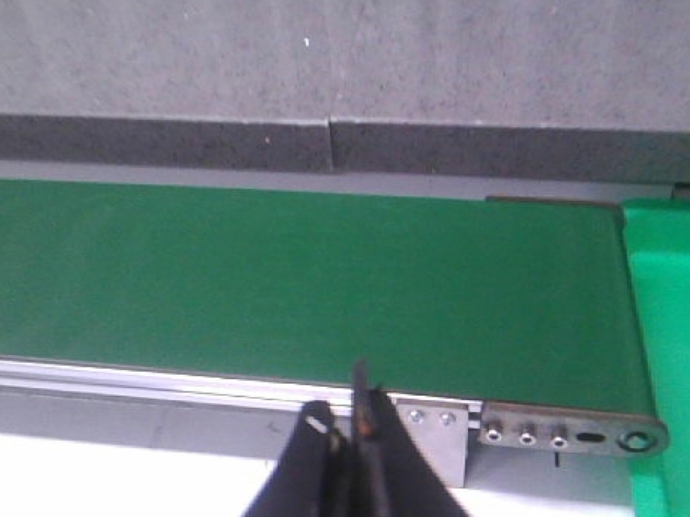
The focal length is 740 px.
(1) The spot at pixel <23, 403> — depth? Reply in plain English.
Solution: The spot at pixel <23, 403> lies at roughly 44.1 centimeters from the camera.
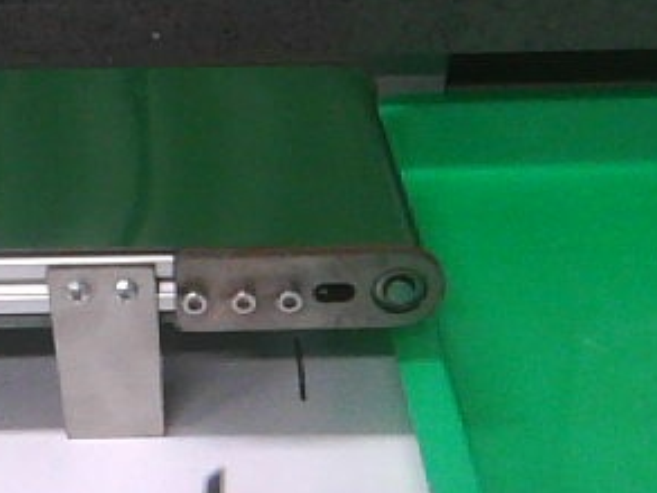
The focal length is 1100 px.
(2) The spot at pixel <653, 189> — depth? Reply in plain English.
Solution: The spot at pixel <653, 189> lies at roughly 52.7 centimeters from the camera.
